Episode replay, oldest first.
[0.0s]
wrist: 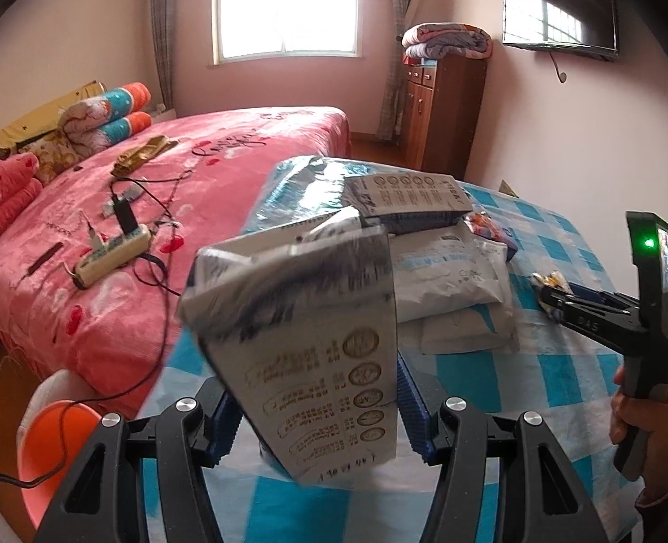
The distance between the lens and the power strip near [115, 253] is 38.9 centimeters.
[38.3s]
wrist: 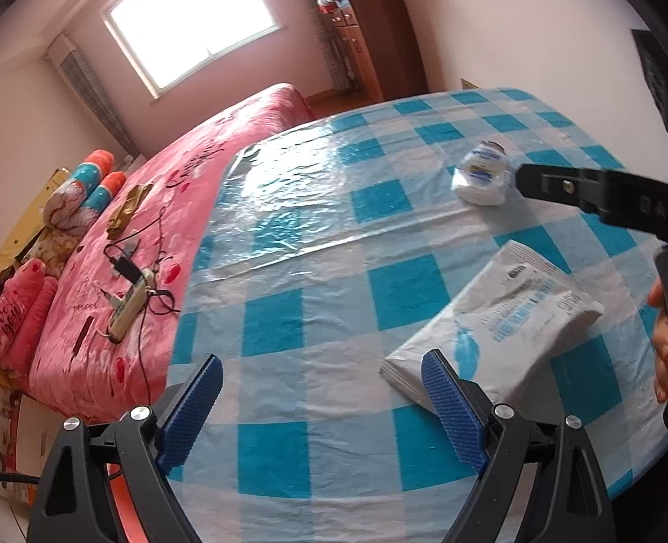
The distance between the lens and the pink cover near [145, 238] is 70.6 centimeters.
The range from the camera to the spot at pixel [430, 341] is 15.8 centimeters.
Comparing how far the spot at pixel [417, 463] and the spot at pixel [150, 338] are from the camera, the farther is the spot at pixel [150, 338].
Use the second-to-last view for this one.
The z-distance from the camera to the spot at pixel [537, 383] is 17.9 centimeters.
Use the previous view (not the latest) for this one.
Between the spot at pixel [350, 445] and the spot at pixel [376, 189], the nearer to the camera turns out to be the spot at pixel [350, 445].
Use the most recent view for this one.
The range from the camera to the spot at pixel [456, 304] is 16.7 centimeters.
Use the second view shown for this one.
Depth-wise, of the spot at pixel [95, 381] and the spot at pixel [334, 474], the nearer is the spot at pixel [334, 474].
